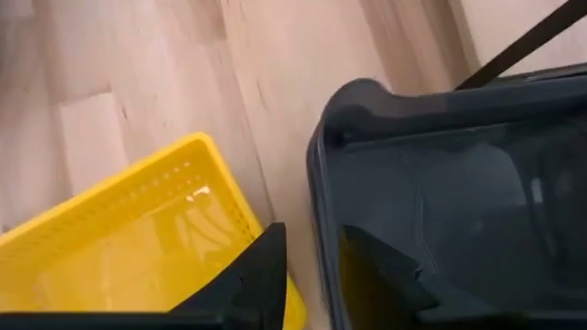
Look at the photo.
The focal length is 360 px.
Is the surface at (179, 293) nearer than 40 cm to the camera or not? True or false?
true
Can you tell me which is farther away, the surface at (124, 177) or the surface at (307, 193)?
the surface at (307, 193)
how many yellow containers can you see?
there's one yellow container.
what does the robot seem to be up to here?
moving something between containers, maybe
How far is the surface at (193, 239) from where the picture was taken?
24.5 cm
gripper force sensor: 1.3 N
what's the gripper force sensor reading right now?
the gripper force sensor reads 1.3 N.
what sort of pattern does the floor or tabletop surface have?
it has a light wood grain pattern with plank lines.
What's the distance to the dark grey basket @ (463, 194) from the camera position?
26.3 cm
